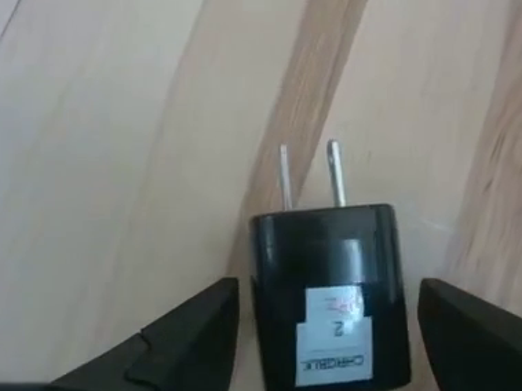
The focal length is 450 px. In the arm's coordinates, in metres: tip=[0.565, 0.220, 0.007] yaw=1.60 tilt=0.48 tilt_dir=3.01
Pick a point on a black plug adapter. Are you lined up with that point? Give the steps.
Black plug adapter: at (331, 302)
Going straight down, the gripper lands at: (331, 293)
Gap right in the image ~ -0.004 m
Gap up in the image ~ 0.000 m
Image right, in the arm's axes = (cos(yaw), sin(yaw)) = (cos(1.60), sin(1.60)) = (-0.029, 1.000)
Image up, in the arm's axes = (-sin(yaw), cos(yaw)) = (-1.000, -0.029)
Move = gap right * image right + gap up * image up = -0.004 * (-0.029, 1.000) + 0.000 * (-1.000, -0.029) = (0.000, -0.004) m
Goal = tip + move = (0.565, 0.220) + (0.000, -0.004) = (0.565, 0.216) m
Length of the move = sqrt(0.000**2 + (-0.004)**2) = 0.004 m
Lined up (within 0.02 m)? 0.004 < 0.02, so yes
